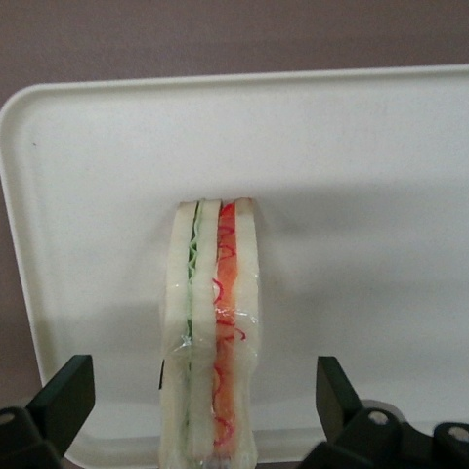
hand lateral shift for the cream-beige rectangular tray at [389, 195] (cm; use signs: + is right)	11.0
horizontal and vertical end effector correction for the pale white-bread sandwich wedge (cm; positive means right and up)	0.1, 1.0
the cream-beige rectangular tray vert. offset from the gripper's centerline, wrist cam (cm; count up as positive)	6.6
